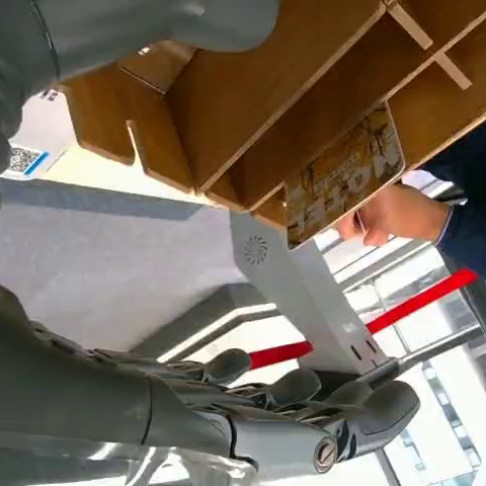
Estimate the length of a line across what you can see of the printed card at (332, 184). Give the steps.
Real size ≈ 5.1 cm
Edges: (286, 223), (395, 134)
Apparent size = √((395 − 286)² + (223 − 134)²) = 141 px
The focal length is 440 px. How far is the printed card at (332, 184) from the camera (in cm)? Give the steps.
Distance from the camera = focal length × real size ÷ apparent size = 440 × 5.1 ÷ 141 = 15.9 cm
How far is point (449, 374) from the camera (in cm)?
332.5
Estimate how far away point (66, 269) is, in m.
1.908
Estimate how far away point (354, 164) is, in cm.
15.2
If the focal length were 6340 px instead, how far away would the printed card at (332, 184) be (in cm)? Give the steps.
Distance from the camera = focal length × real size ÷ apparent size = 6340 × 5.1 ÷ 141 = 229.3 cm
